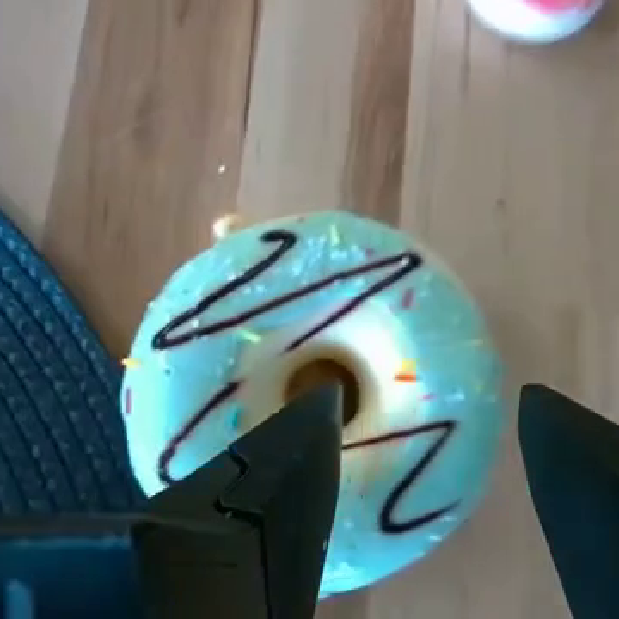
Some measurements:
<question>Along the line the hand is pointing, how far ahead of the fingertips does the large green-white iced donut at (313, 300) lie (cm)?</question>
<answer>0.8 cm</answer>
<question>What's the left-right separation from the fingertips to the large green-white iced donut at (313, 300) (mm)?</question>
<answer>left 26 mm</answer>
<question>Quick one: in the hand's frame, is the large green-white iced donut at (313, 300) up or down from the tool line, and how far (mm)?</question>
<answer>up 21 mm</answer>
